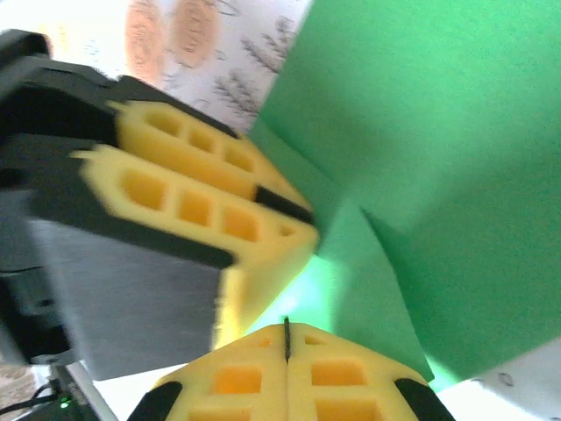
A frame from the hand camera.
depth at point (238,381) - 7.2 cm
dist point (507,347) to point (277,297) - 5.6 cm
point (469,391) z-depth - 8.6 cm
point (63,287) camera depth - 6.4 cm
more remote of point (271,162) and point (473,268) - point (271,162)
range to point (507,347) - 7.8 cm
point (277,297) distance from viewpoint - 9.4 cm
